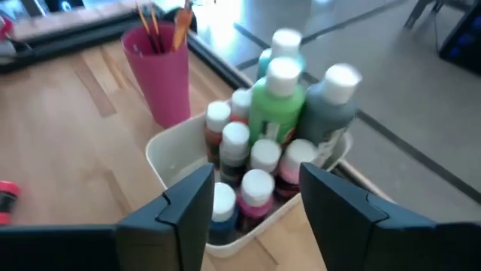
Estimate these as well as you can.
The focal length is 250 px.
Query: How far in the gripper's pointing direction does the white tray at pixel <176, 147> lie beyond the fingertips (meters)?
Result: around 0.171 m
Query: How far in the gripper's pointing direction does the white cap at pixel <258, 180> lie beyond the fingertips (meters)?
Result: around 0.089 m
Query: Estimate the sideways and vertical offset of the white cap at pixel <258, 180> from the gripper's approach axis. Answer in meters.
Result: right: 0.006 m and down: 0.057 m
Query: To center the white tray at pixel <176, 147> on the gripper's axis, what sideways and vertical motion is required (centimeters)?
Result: left: 8.6 cm and down: 6.2 cm
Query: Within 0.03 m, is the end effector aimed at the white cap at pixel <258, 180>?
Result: nope
